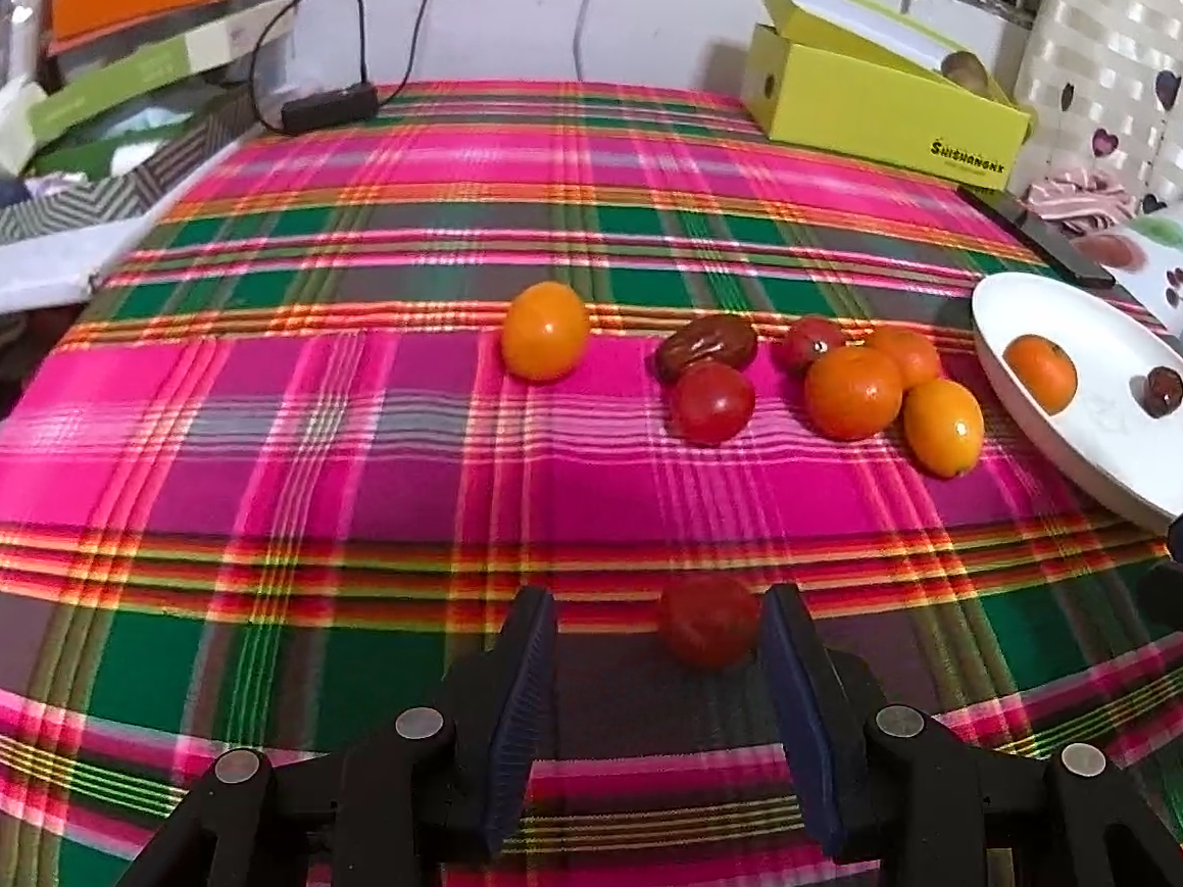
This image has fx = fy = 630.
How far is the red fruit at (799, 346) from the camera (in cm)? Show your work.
Actual span ≈ 3.0 cm
Endpoints: (776, 363), (833, 322)
Span in pixels = √((833 − 776)² + (363 − 322)²) = 70 px
Depth = focal length × actual span ÷ span in pixels = 630 × 3.0 ÷ 70 = 27.0 cm
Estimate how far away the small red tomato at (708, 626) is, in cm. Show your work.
Actual span ≈ 2.5 cm
Endpoints: (708, 574), (708, 670)
Span in pixels = 670 − 574 = 96 px
Depth = focal length × actual span ÷ span in pixels = 630 × 2.5 ÷ 96 = 16.4 cm
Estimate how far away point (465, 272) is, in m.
0.286
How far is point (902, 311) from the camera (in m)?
0.314
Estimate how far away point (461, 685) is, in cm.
8.9
